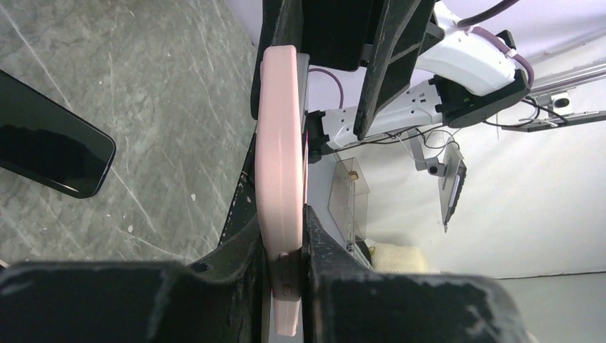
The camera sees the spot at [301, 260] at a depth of 4 inches.
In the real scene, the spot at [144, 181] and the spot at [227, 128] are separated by 8 inches, point to point.
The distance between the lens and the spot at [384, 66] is 5 inches.
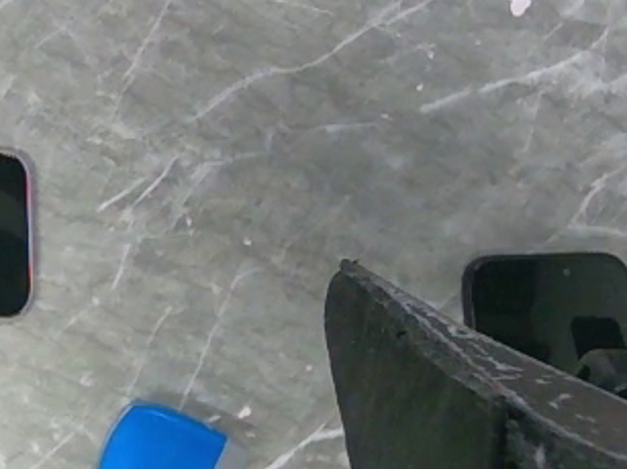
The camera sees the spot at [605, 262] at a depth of 16 inches.
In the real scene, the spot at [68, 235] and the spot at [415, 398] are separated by 11 inches, point to point.
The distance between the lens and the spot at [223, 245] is 15 inches.
